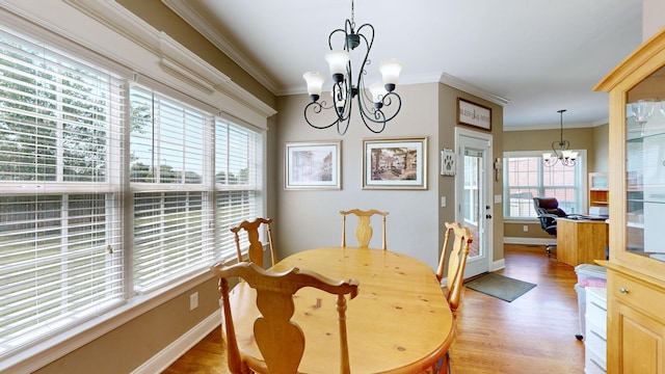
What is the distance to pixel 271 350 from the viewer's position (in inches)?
31.4

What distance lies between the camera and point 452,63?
2.98 meters

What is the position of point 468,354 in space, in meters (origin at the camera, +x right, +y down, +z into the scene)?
(1.05, 1.30, 2.07)

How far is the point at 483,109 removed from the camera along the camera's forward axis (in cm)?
390

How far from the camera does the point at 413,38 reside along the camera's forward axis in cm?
249

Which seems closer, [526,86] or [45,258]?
[45,258]

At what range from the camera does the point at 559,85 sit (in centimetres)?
360

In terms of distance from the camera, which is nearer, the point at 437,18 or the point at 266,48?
the point at 437,18

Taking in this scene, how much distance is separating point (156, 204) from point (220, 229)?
0.77 m

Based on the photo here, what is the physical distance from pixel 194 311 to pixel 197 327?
148 mm

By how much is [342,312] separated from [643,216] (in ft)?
6.03

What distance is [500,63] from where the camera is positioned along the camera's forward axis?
2963mm

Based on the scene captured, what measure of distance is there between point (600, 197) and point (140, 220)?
7436 millimetres

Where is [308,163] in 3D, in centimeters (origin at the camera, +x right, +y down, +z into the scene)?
(-33, -32, 362)

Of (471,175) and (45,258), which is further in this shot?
(471,175)

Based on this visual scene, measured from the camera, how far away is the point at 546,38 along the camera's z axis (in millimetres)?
2480

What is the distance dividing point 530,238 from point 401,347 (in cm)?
649

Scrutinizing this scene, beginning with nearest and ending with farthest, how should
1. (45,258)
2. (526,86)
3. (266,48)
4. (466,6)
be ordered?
(45,258)
(466,6)
(266,48)
(526,86)

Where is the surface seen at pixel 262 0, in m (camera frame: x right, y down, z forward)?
(-0.51, -1.37, 1.96)

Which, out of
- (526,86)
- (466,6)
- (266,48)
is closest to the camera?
(466,6)

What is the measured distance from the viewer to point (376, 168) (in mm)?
3416

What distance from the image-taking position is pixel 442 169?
10.8 feet

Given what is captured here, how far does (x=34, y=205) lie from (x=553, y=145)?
778 cm
